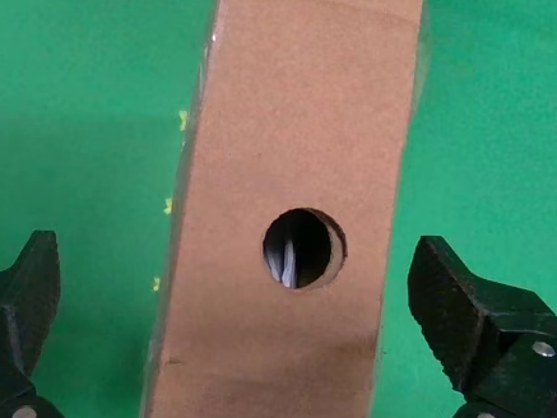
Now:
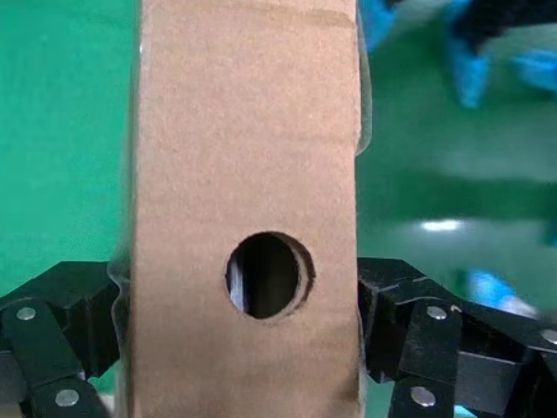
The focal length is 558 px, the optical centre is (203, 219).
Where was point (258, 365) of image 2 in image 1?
moved
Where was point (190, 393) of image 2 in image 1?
moved
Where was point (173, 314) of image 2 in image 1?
moved
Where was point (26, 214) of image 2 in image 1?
hidden
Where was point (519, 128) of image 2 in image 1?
out of view
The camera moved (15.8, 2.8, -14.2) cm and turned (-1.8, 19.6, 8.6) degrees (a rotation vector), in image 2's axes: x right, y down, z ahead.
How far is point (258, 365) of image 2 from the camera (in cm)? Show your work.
Match in image 1: it moved, so can't triangulate
Depth by eye ≈ 12.3 cm
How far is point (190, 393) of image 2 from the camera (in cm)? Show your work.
Match in image 1: it moved, so can't triangulate
Depth by eye ≈ 12.0 cm
